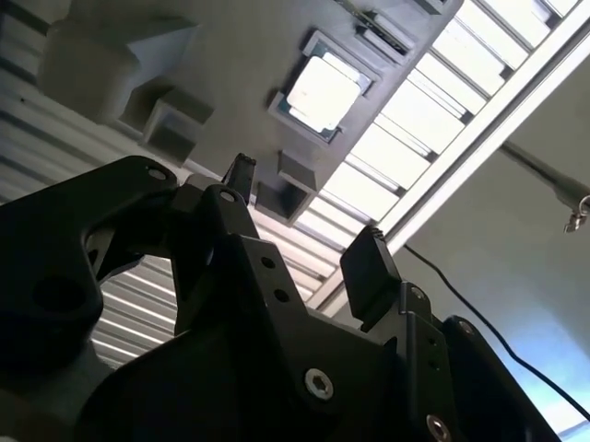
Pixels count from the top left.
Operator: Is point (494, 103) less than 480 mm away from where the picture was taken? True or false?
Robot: true
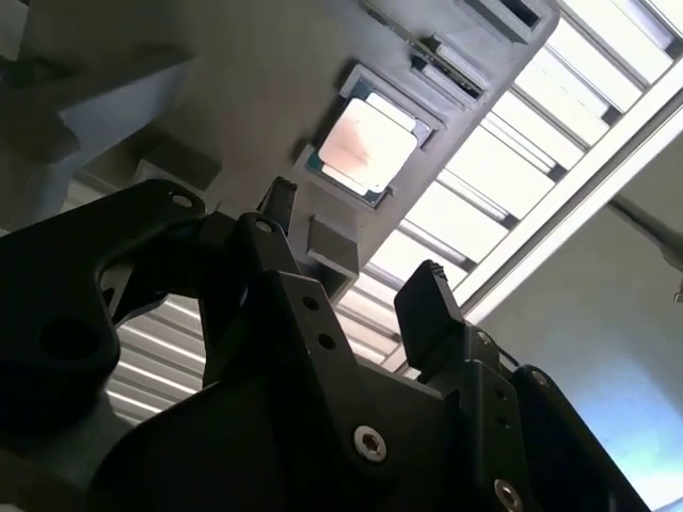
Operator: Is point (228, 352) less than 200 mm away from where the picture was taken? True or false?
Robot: true
